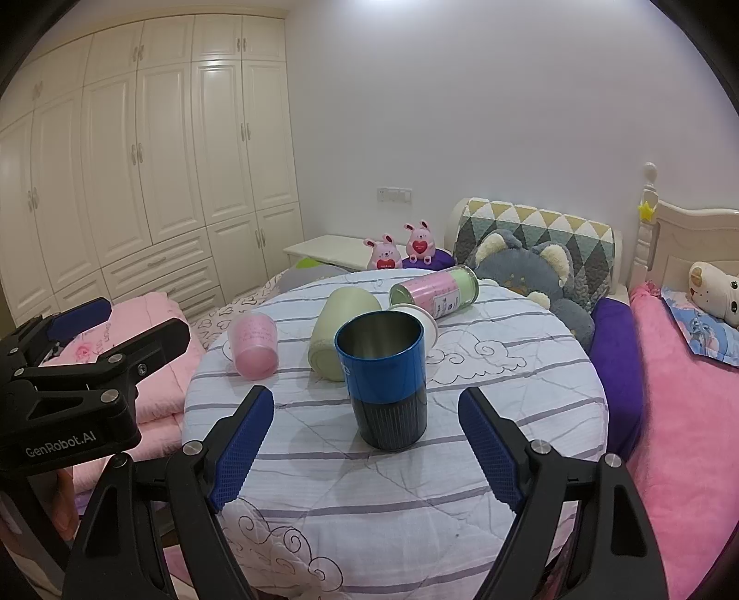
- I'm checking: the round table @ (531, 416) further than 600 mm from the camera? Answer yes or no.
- no
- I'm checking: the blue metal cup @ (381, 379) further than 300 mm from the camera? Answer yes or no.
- no
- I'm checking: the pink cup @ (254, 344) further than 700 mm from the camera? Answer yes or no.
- no
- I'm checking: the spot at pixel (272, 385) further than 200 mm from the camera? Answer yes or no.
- yes
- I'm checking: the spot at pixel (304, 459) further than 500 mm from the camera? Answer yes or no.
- no
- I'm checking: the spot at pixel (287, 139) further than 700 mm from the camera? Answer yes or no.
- yes
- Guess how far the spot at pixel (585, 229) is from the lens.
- 786 mm
